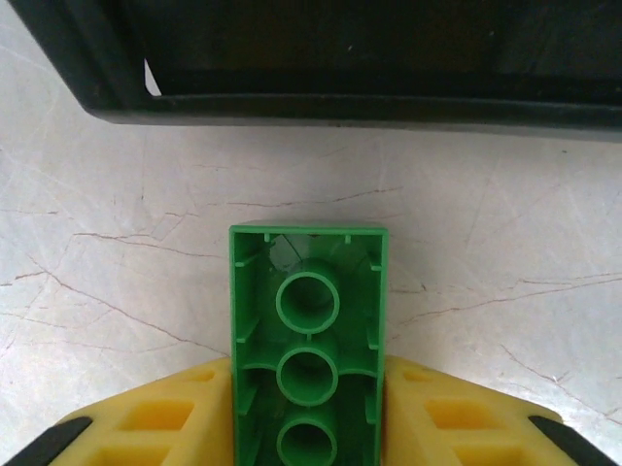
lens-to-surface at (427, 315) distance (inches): 4
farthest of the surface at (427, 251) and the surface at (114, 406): surface at (427, 251)
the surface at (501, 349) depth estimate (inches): 4
